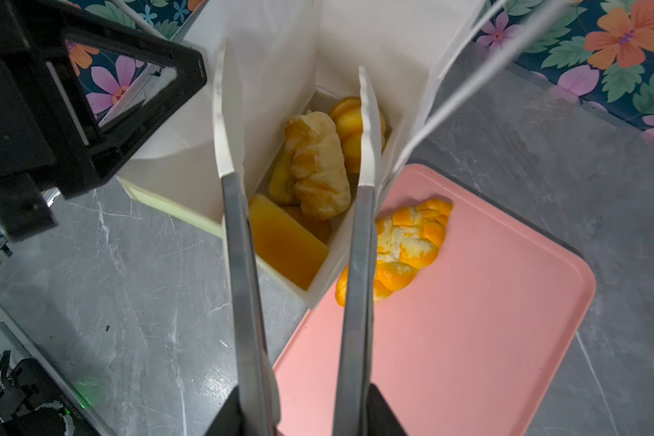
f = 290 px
Vertical direction of the braided loaf from the fake bread in the frame: down
Which way the pink tray at (476, 363) moves to reach the fake bread, left or right in the image: left.
For the pink tray at (476, 363) versus the fake bread in the camera frame, the vertical direction is down.
As viewed by the camera, the braided loaf sits, relative to the gripper fingers, on the right.
